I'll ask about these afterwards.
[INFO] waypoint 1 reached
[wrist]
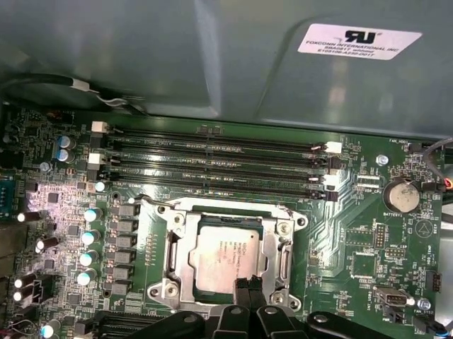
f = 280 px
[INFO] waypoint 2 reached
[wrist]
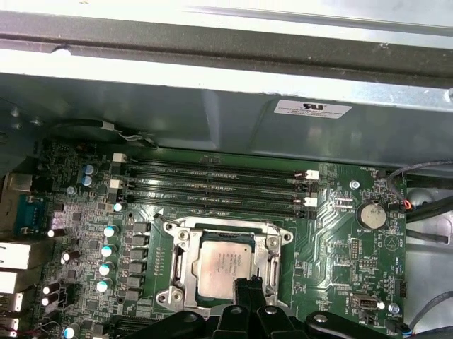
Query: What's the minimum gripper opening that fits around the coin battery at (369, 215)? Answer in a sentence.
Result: In reality, the coin battery at (369, 215) is 2.3 centimetres wide.
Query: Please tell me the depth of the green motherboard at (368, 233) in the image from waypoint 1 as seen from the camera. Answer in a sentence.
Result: The camera is separated from the green motherboard at (368, 233) in the image from waypoint 1 by 18.8 centimetres.
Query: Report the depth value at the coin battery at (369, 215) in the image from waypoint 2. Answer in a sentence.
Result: In camera coordinates, the coin battery at (369, 215) in the image from waypoint 2 has a depth of 21.9 centimetres.
